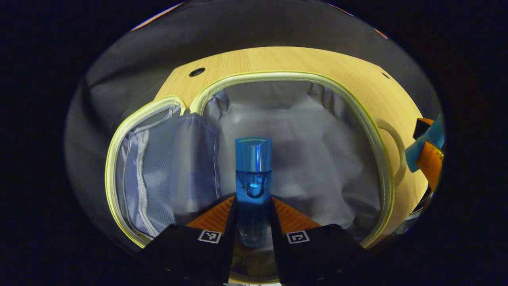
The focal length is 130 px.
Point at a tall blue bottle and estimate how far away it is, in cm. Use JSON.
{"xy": [253, 178], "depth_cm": 11.7}
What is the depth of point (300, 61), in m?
0.304
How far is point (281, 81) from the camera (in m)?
0.176
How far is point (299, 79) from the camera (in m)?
0.169
